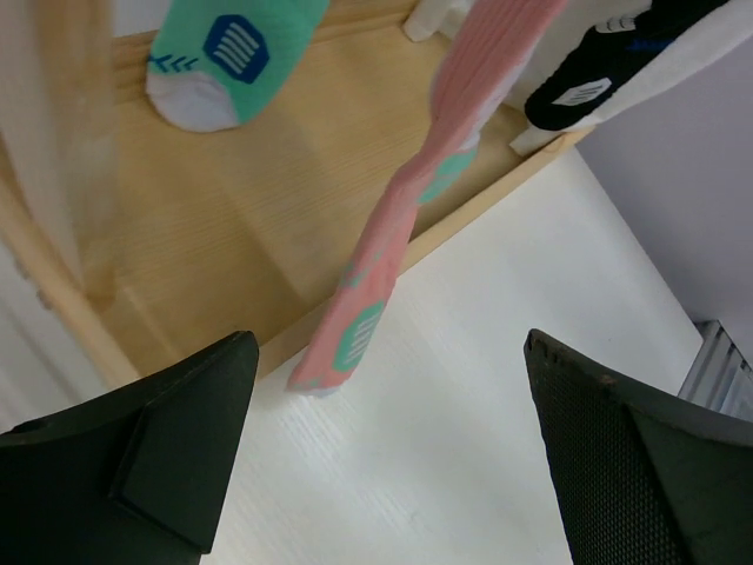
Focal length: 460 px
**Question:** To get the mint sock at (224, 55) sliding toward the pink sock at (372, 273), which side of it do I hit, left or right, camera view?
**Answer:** Left

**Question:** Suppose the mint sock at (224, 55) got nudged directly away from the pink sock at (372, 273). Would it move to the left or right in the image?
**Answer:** Left

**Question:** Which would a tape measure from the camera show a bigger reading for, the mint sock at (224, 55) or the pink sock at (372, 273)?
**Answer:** The mint sock

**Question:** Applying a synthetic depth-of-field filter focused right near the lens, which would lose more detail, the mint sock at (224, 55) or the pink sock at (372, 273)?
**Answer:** The mint sock

